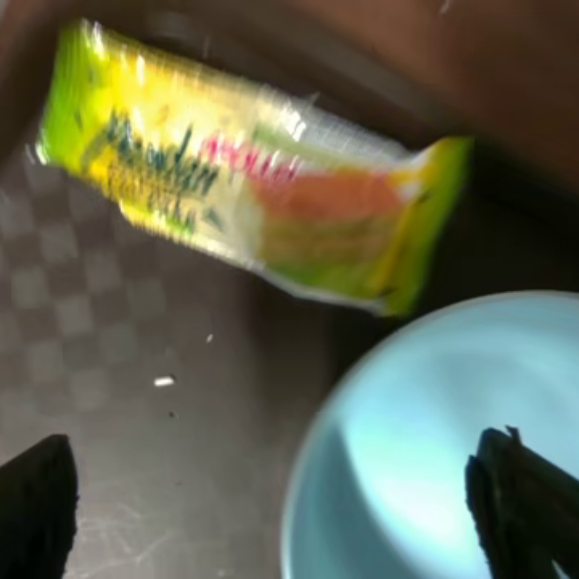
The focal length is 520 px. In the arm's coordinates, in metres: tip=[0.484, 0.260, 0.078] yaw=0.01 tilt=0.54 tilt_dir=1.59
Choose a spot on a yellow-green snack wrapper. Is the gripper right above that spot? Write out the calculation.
Yellow-green snack wrapper: at (234, 169)
Going straight down, the gripper lands at: (265, 421)
Gap right in the picture ≈ -0.010 m
Gap up in the picture ≈ 0.077 m
Picture right, in the arm's axes = (cos(yaw), sin(yaw)) = (cos(0.01), sin(0.01)) = (1.000, 0.010)
Picture up, in the arm's axes = (-sin(yaw), cos(yaw)) = (-0.010, 1.000)
Move = gap right × picture right + gap up × picture up = -0.010 × (1.000, 0.010) + 0.077 × (-0.010, 1.000) = (-0.011, 0.077) m
Goal = tip + move = (0.484, 0.260) + (-0.011, 0.077) = (0.473, 0.337) m
Length of the move = √((-0.011)² + 0.077²) = 0.078 m
Lined up (within 0.02 m)? 0.078 ≥ 0.02, so no
